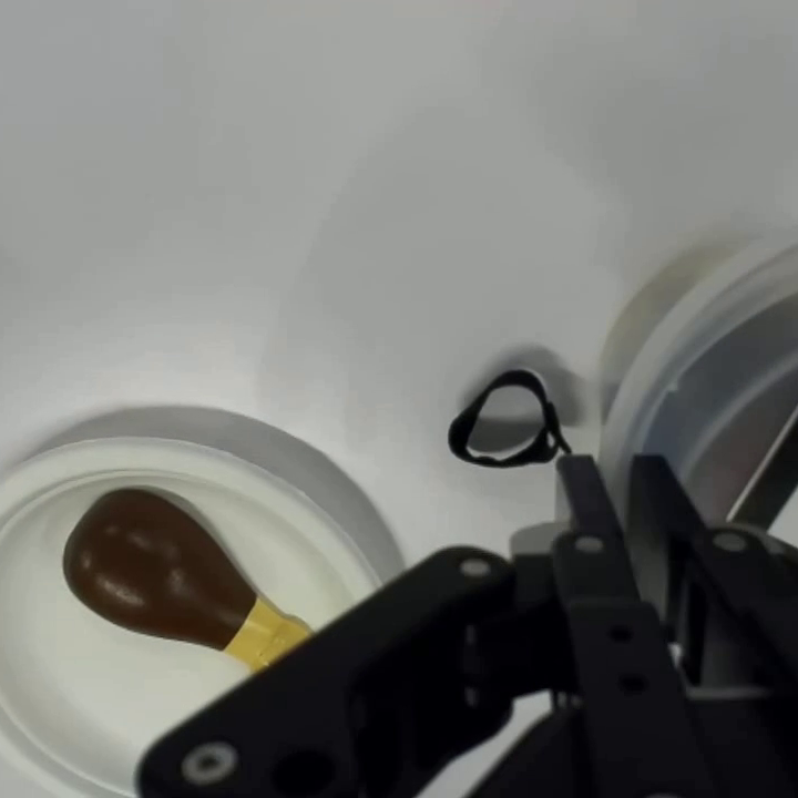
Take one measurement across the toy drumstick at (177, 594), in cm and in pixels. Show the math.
True size ≈ 3.7 cm
Endpoints: (143, 634), (222, 545)
Apparent size = √((222 - 143)² + (634 - 545)²) = 119 px
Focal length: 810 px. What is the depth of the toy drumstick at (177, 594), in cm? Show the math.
Distance from the camera = focal length · true size / apparent size = 810 · 3.7 / 119 = 25.2 cm
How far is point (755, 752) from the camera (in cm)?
8.7
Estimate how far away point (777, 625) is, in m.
0.099
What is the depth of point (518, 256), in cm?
23.0
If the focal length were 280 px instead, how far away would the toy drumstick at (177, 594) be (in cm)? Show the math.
Distance from the camera = focal length · true size / apparent size = 280 · 3.7 / 119 = 8.7 cm
